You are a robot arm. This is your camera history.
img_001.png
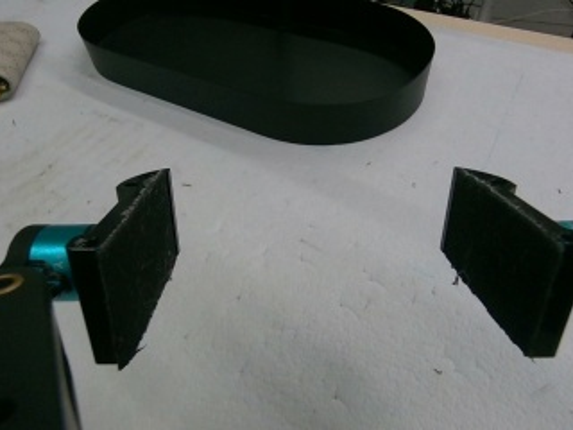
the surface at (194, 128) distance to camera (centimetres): 26.2
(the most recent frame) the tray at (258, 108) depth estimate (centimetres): 24.0
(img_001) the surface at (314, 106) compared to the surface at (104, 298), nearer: surface at (104, 298)
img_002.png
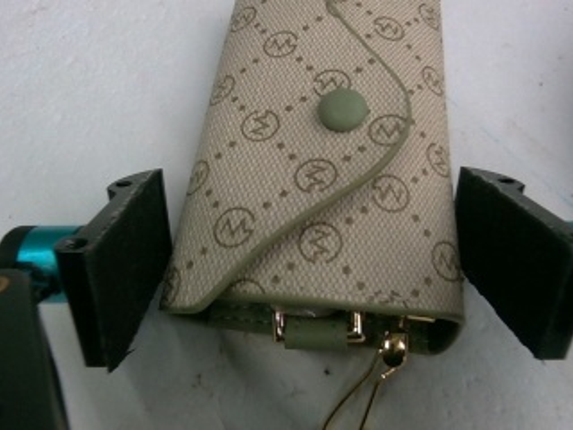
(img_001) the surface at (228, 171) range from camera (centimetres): 23.3
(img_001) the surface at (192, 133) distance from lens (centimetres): 25.8
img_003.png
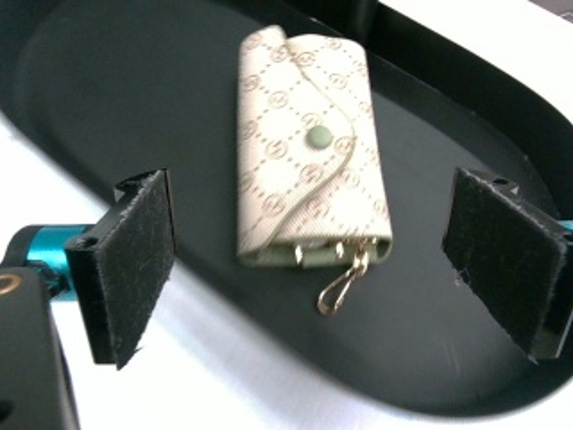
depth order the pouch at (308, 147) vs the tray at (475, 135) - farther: tray
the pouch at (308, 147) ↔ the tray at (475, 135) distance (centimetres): 9.7
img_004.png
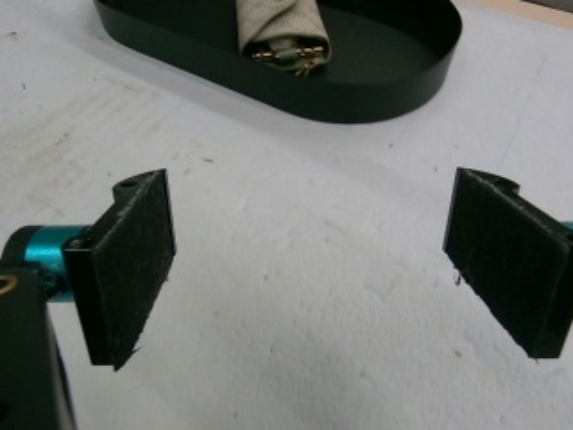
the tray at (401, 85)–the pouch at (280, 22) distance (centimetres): 9.4
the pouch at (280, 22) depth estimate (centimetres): 25.8
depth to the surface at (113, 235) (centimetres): 7.4
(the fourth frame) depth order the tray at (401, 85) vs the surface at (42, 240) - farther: tray at (401, 85)
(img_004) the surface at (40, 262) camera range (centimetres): 7.5
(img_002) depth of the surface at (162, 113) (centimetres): 11.9
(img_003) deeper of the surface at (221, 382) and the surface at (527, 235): surface at (221, 382)
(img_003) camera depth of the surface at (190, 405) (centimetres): 14.6
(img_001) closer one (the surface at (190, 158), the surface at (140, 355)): surface at (140, 355)
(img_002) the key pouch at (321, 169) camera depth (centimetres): 7.7
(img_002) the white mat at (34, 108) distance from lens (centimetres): 11.9
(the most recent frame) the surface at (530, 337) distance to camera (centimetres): 8.2
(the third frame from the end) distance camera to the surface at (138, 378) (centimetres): 8.8
